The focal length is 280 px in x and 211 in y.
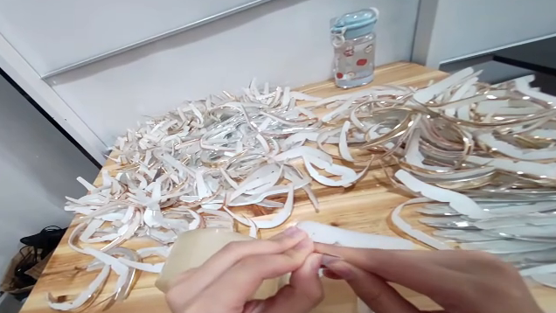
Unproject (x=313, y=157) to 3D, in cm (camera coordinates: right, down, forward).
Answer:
(4.9, 0.4, 45.8)

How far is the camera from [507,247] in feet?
0.951

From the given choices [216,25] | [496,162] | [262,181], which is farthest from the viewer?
[216,25]

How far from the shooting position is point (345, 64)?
679 mm

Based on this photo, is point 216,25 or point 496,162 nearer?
point 496,162

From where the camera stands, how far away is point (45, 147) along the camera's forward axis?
3.280ft

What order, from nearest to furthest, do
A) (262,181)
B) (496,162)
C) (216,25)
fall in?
(496,162), (262,181), (216,25)

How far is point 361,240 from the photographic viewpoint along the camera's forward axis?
0.236 meters

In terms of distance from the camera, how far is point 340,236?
232 mm

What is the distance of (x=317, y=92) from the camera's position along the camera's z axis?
0.730m

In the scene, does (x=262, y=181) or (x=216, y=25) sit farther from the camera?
(x=216, y=25)

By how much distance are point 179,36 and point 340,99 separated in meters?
0.415

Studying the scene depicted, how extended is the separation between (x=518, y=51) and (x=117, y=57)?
34.17 inches

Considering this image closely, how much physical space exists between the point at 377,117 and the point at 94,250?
1.668 feet

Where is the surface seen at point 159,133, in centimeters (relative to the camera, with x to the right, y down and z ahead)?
(-26.7, -7.3, 59.3)

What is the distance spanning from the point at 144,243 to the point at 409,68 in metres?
0.766

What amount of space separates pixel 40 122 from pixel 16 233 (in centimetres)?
71.7

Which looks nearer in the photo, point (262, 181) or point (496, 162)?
point (496, 162)

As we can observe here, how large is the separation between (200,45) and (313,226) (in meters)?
0.662

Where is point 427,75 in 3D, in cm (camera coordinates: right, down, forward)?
(29.9, -22.3, 72.0)

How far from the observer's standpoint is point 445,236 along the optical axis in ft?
1.025

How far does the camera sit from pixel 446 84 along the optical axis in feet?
1.373

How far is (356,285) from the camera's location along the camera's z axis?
15.1 centimetres
